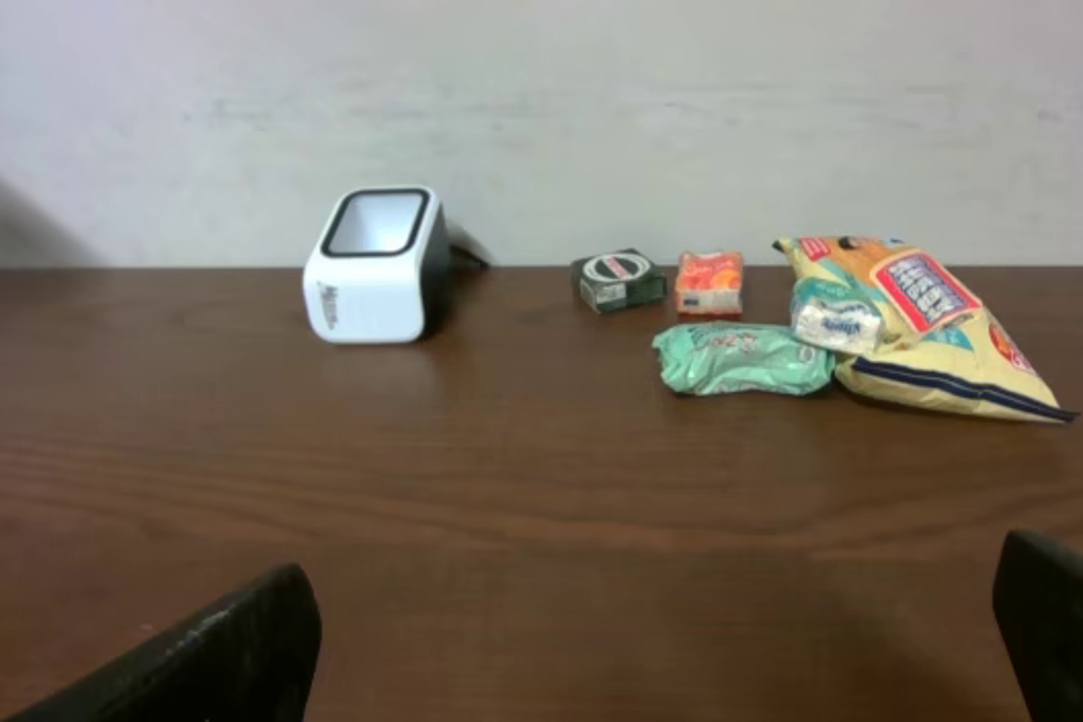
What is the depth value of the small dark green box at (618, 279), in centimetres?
Around 52.0 centimetres.
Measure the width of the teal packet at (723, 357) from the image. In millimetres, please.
That'd be about 41 millimetres.
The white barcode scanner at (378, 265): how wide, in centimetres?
Probably around 10.4 centimetres.
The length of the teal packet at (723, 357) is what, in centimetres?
About 10.5 centimetres.
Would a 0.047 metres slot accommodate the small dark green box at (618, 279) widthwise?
no
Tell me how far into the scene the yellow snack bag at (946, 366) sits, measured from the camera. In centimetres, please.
Roughly 37.4 centimetres from the viewpoint.
